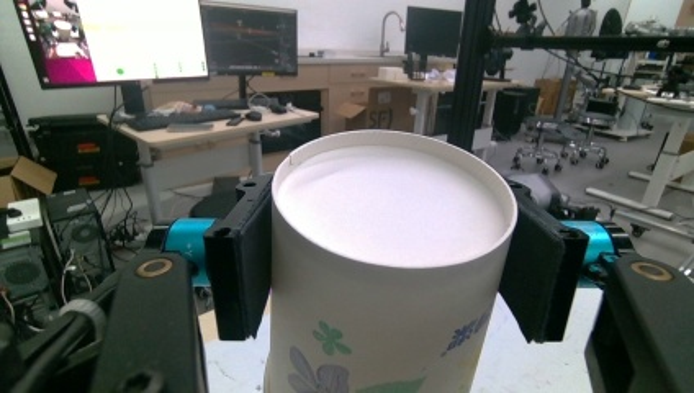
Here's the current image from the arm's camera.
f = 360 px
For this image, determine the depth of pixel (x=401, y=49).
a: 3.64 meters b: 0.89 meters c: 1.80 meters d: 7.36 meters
a
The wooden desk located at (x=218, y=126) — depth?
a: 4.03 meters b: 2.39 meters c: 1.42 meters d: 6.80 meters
c
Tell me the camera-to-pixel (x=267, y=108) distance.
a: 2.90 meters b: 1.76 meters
b
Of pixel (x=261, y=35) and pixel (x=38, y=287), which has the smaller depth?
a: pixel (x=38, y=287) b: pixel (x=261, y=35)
a
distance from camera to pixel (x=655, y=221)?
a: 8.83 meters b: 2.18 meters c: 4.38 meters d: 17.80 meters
b
